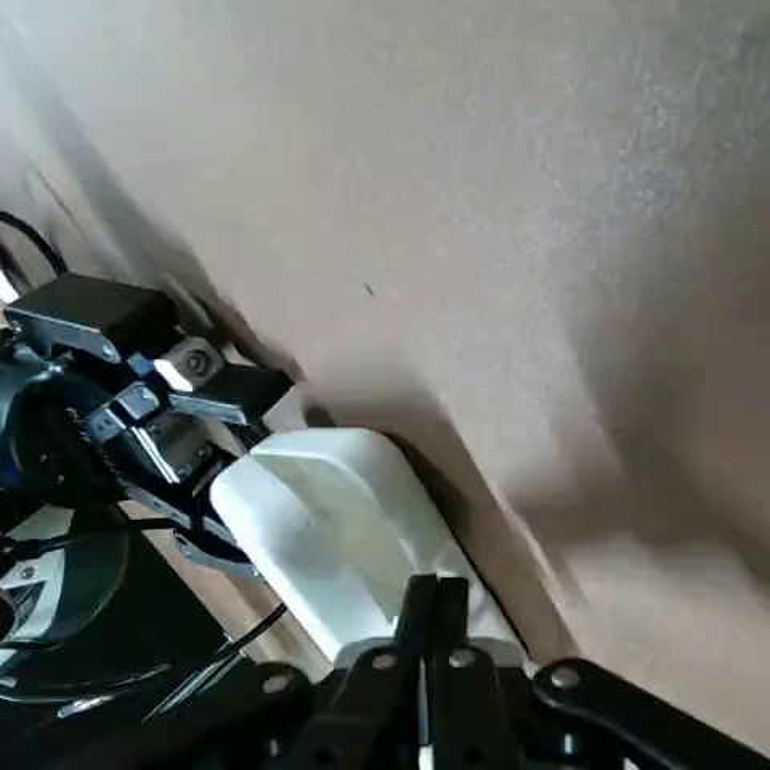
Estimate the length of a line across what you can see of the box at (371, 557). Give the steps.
Real span: about 4.9 cm
Endpoints: (290, 612), (439, 513)
Apparent span = sqrt((439 - 290)^2 + (612 - 513)^2) = 179 px
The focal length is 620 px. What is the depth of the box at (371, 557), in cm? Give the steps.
Distance = focal length * real span / apparent span = 620 * 4.9 / 179 = 17.0 cm
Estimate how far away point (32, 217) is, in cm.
30.8
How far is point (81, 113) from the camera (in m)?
0.190
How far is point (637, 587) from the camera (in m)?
0.138
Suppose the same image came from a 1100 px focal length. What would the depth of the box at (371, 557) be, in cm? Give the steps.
Distance = focal length * real span / apparent span = 1100 * 4.9 / 179 = 30.1 cm
